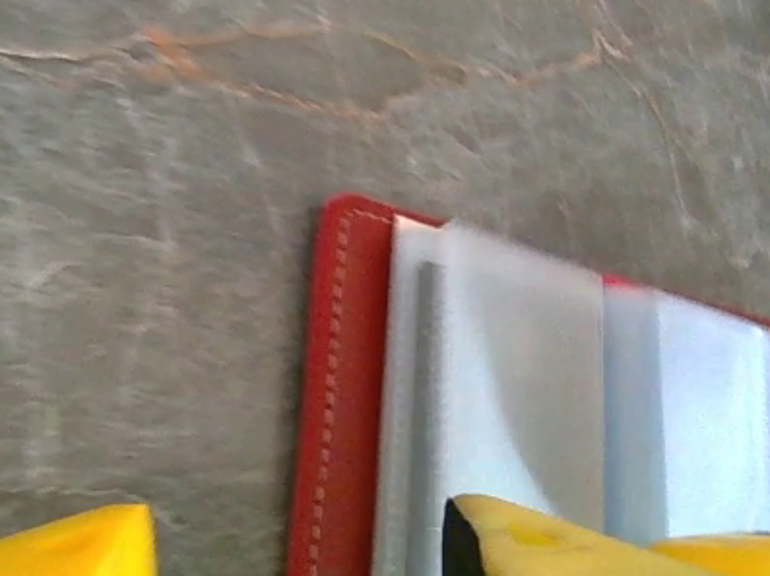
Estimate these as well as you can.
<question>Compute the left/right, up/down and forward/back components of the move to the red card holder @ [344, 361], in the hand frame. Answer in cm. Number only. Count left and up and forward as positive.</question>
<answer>(-0.8, +0.0, +3.9)</answer>
